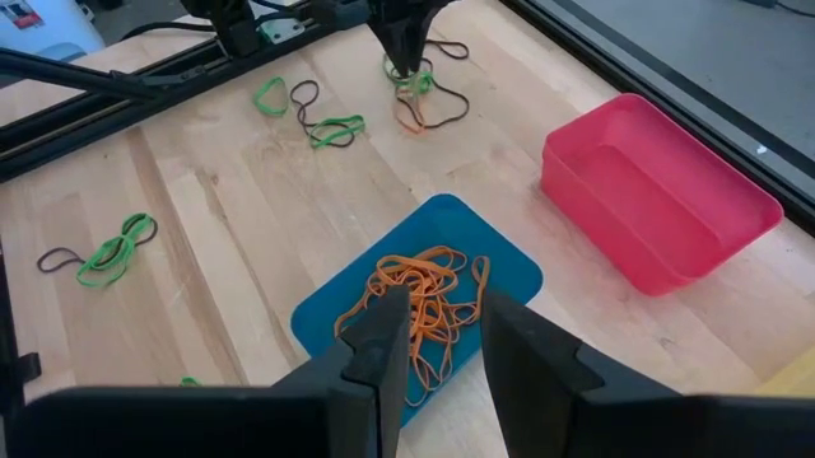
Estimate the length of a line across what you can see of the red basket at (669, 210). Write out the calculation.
True size ~ 13.7 cm
Edges: (596, 244), (700, 144)
Size in the image = sqrt((700 - 596)**2 + (244 - 144)**2) = 144 px
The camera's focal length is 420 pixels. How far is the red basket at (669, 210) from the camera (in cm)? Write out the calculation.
Distance = focal length * true size / size in the image = 420 * 13.7 / 144 = 40.0 cm
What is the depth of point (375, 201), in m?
0.46
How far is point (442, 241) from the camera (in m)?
0.42
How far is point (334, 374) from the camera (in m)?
0.06
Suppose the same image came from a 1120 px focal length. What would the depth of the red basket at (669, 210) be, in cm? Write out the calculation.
Distance = focal length * true size / size in the image = 1120 * 13.7 / 144 = 106.6 cm
